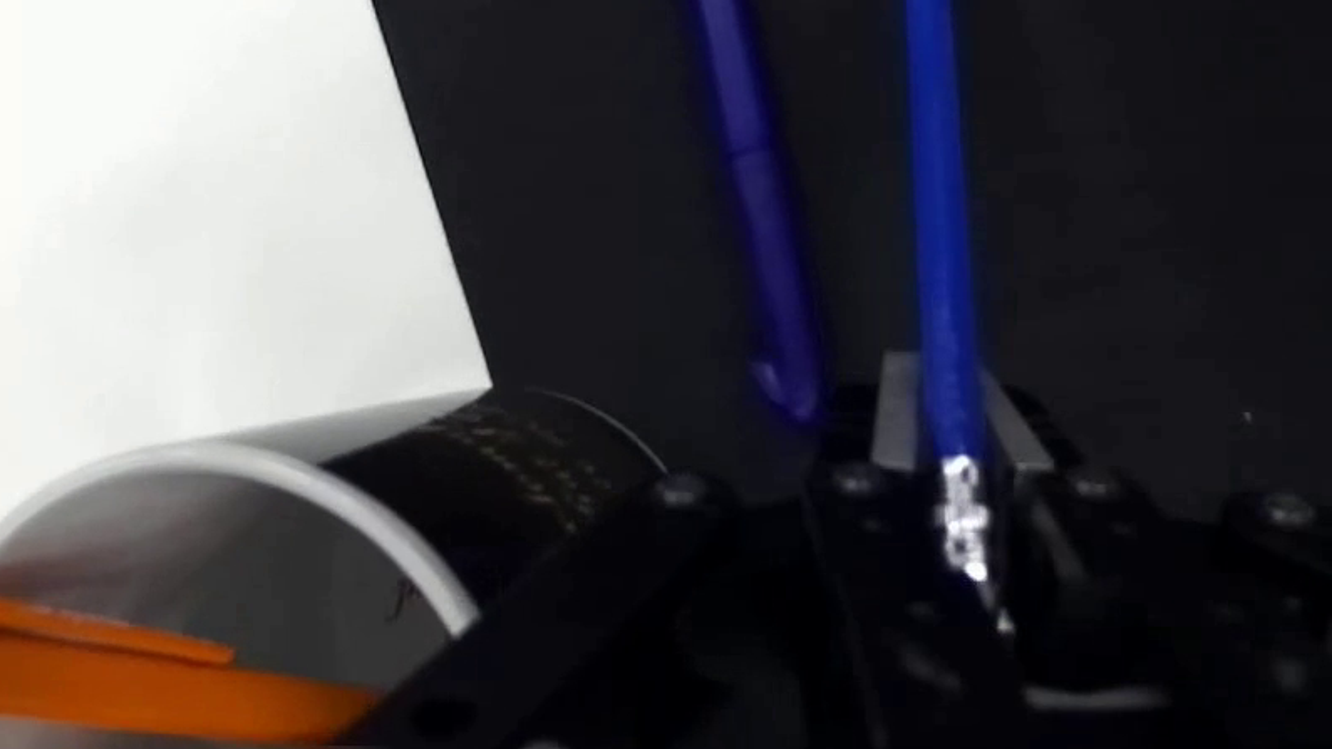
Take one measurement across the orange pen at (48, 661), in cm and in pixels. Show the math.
Physical size ≈ 1.4 cm
Edges: (41, 722), (55, 611)
Size in the image = √((55 − 41)² + (722 − 611)²) = 112 px
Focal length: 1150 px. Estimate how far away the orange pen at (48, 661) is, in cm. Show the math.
Distance = focal length × physical size ÷ size in the image = 1150 × 1.4 ÷ 112 = 14.4 cm
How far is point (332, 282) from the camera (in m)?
0.247
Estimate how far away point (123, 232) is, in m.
0.257
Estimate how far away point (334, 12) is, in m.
0.248
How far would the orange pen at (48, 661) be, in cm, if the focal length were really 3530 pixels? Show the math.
Distance = focal length × physical size ÷ size in the image = 3530 × 1.4 ÷ 112 = 44.1 cm
